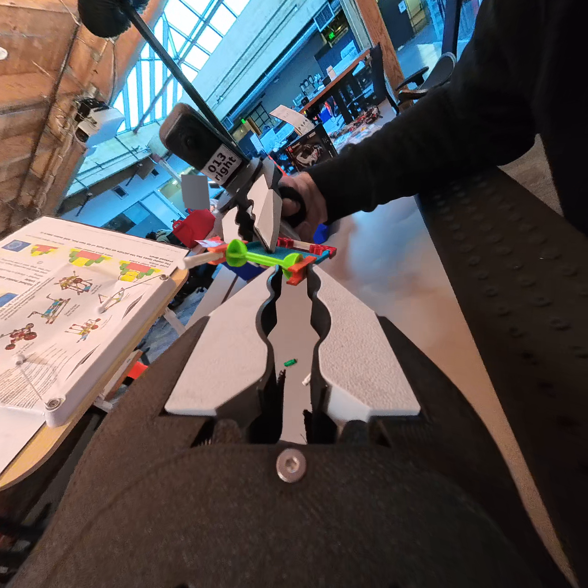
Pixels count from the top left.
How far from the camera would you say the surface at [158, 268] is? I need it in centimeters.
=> Roughly 40.5 cm.
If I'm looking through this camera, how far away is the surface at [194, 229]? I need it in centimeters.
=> 263.9 cm.
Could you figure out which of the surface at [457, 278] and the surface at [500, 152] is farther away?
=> The farther one is the surface at [500, 152].
